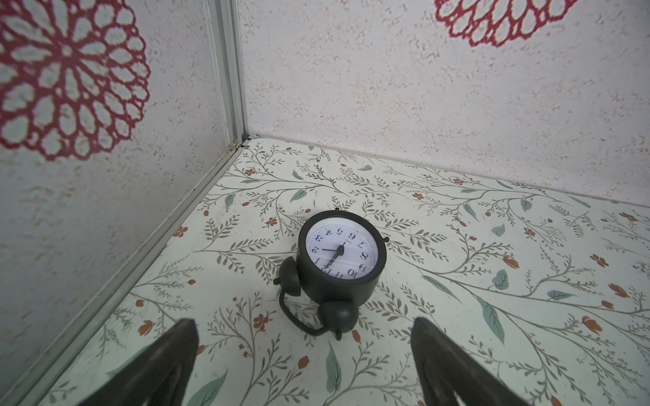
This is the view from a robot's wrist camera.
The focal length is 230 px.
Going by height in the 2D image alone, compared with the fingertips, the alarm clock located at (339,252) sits higher.
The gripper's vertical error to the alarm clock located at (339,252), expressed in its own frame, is 3.7 centimeters down.
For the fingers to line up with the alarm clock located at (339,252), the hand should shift 2.6 centimeters right.
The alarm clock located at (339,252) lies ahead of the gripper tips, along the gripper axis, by 9.2 centimeters.
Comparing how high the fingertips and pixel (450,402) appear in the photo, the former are higher.
